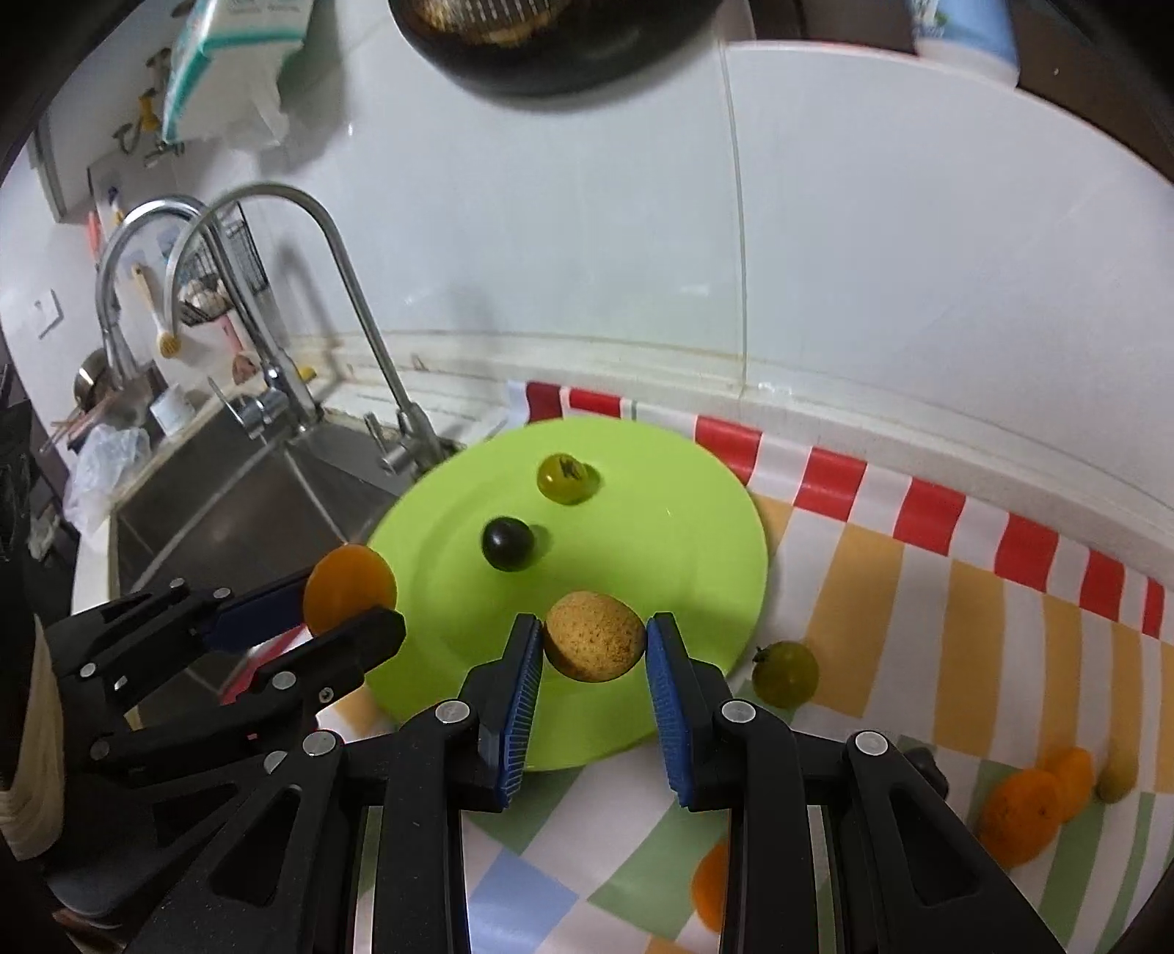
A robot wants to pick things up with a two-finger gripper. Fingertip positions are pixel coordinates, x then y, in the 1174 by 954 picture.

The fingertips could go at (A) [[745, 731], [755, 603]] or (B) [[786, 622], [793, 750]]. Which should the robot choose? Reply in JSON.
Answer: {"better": "B", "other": "blocked"}

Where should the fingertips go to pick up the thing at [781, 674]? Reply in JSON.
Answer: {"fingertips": [[781, 752], [790, 620]]}

